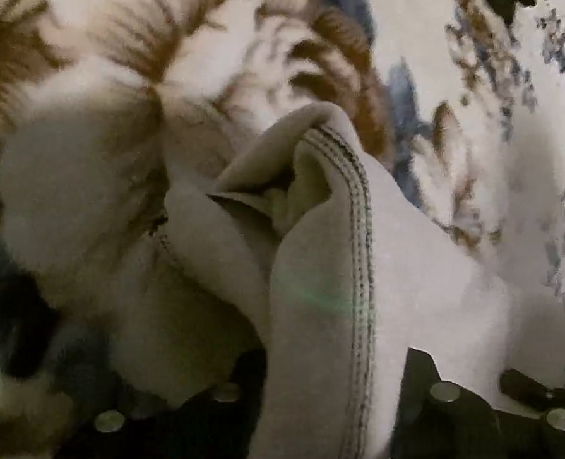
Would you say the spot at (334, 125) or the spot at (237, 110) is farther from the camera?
the spot at (237, 110)
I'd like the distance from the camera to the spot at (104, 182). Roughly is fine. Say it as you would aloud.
one hundred eight millimetres
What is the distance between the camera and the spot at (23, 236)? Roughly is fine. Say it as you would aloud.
ninety-three millimetres
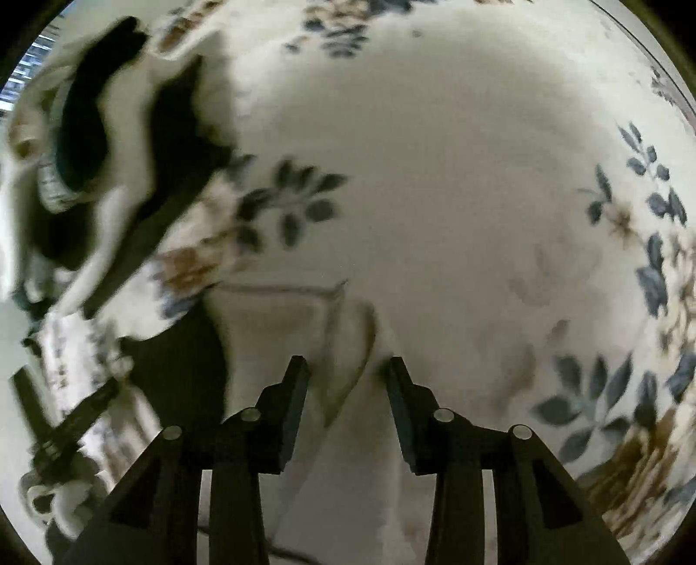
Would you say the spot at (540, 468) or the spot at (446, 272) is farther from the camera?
the spot at (446, 272)
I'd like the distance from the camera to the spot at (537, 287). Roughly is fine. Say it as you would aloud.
one hundred two millimetres
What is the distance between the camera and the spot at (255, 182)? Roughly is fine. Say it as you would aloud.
one hundred forty-six millimetres
